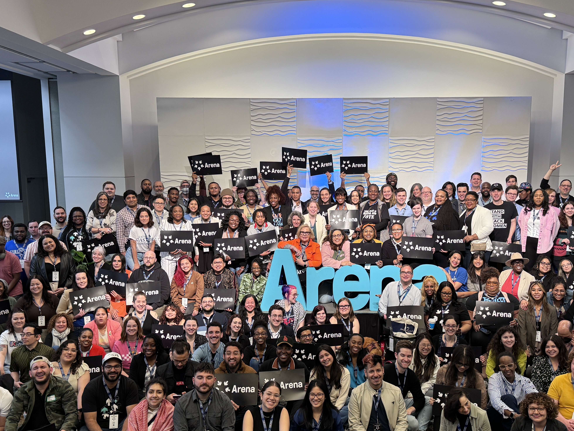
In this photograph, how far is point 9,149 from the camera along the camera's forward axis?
525 inches

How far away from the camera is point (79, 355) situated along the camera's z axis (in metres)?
6.24

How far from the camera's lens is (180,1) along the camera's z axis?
341 inches

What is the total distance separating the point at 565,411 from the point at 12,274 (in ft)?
24.2

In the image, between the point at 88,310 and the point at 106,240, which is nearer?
the point at 88,310

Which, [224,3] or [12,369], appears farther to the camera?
[224,3]

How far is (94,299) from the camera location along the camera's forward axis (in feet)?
24.4

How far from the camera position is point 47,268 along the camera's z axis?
823 centimetres

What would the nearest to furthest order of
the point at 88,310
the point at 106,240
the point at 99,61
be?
the point at 88,310
the point at 106,240
the point at 99,61

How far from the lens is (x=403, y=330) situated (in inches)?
268

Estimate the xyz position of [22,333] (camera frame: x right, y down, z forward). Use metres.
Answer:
(-2.93, 1.32, 6.53)

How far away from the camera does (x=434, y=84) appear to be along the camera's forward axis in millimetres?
12574

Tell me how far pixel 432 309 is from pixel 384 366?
53.9 inches

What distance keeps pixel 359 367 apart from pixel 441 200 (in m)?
3.55

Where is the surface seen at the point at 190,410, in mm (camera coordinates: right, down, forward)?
(-899, 1825, 5355)

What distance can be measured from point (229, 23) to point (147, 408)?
29.4 ft

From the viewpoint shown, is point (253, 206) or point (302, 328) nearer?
point (302, 328)

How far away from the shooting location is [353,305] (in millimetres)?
7874

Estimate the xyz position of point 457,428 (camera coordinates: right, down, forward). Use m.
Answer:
(1.61, 2.00, 5.22)

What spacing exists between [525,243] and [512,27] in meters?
5.50

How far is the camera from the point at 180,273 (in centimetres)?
827

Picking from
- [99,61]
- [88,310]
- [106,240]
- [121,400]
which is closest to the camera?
[121,400]

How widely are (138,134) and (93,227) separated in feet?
12.6
